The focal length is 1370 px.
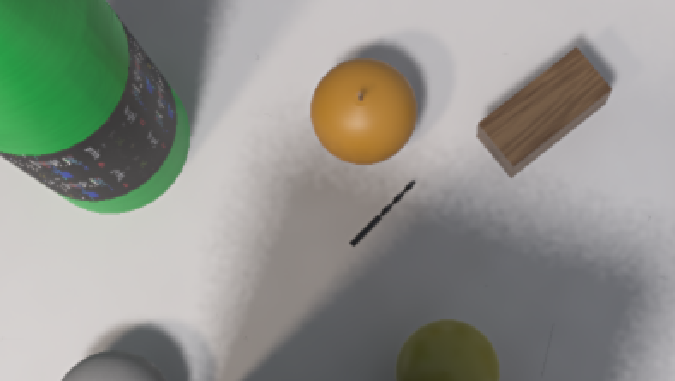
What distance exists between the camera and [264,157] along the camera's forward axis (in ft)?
2.62

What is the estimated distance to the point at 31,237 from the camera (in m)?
0.80

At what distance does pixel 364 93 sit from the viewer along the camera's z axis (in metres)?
0.74

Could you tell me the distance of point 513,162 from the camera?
0.75m

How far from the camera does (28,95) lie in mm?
569

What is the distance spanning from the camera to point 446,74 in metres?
0.80
